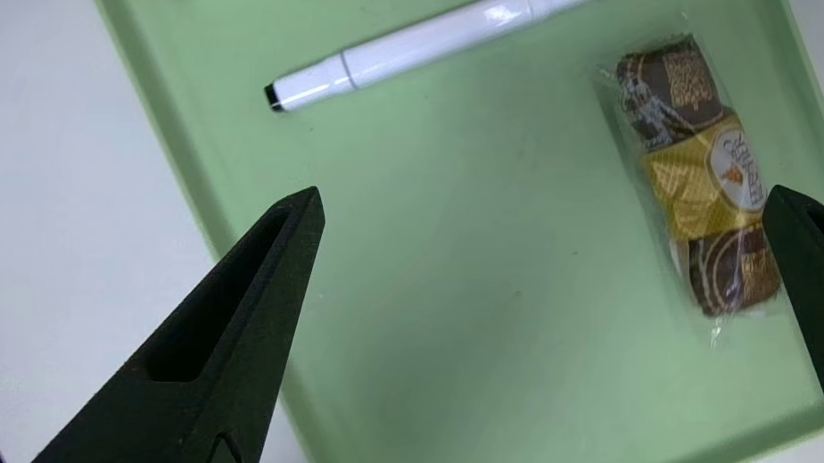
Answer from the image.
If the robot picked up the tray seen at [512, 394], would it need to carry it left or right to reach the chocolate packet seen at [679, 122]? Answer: right
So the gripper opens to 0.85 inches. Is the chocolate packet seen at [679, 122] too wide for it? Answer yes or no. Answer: Yes
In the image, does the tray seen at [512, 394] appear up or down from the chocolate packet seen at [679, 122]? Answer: down
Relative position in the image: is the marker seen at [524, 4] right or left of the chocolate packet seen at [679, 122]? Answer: left
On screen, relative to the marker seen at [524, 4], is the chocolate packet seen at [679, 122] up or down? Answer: down
